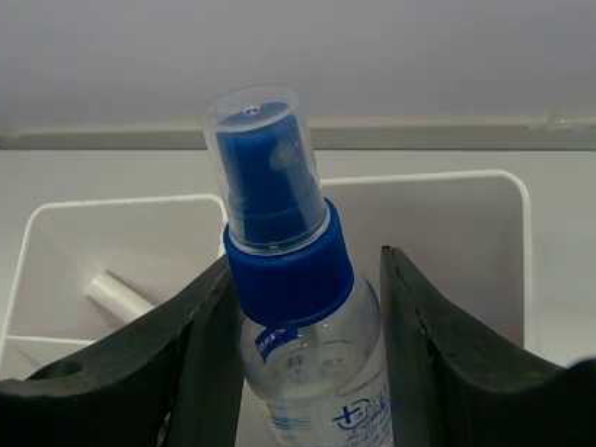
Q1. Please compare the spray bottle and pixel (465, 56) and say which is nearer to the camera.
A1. spray bottle

